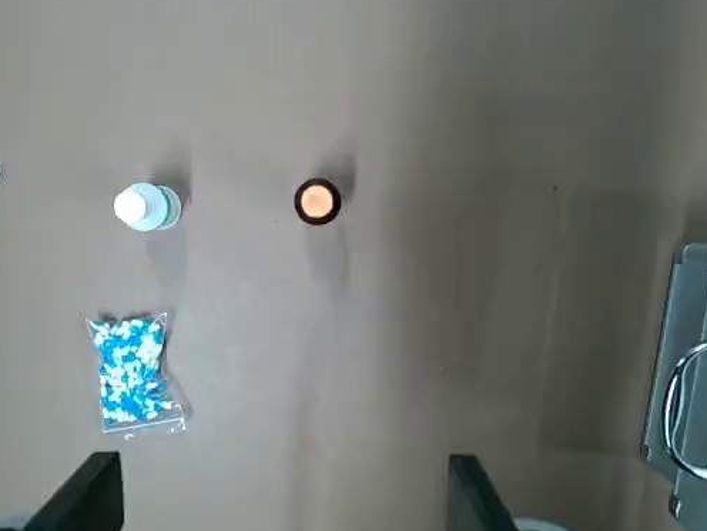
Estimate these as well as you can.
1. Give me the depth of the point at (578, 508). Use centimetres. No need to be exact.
64
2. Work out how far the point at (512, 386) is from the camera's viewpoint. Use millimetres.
624
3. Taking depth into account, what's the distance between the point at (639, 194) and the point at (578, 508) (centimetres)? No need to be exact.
36
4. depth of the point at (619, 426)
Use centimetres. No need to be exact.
63
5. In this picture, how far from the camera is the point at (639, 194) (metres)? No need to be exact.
0.61
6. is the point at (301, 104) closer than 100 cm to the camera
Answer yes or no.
Yes.
